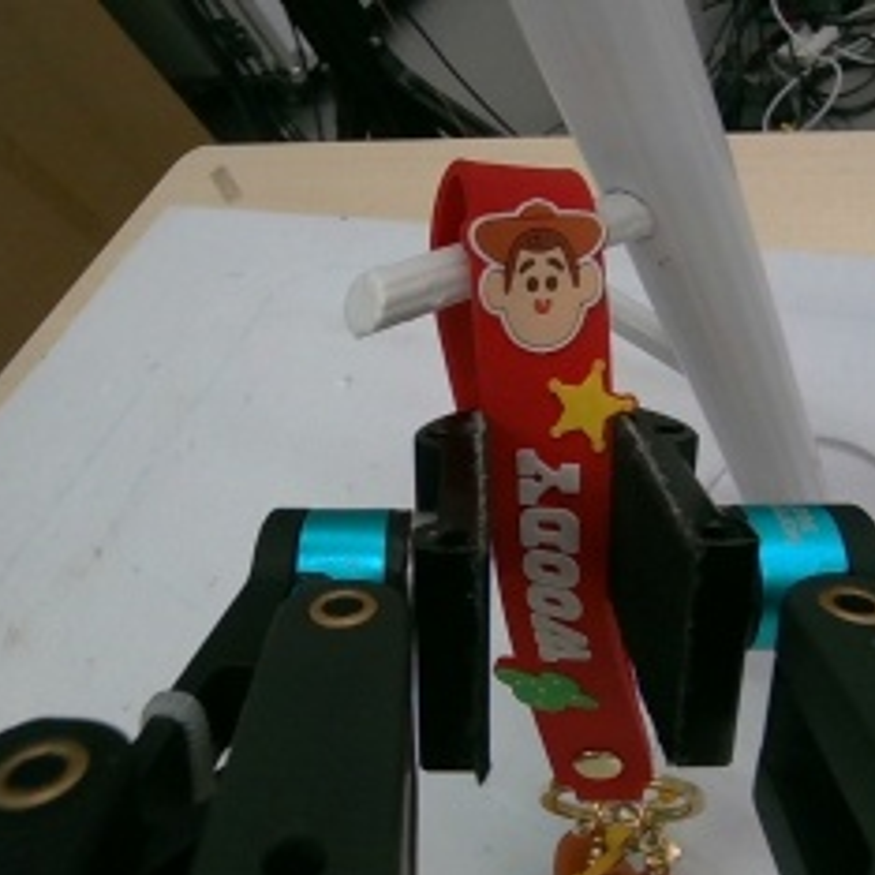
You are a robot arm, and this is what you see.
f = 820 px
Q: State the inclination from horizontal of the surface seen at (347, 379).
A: Around 0°
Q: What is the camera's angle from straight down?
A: Around 46°
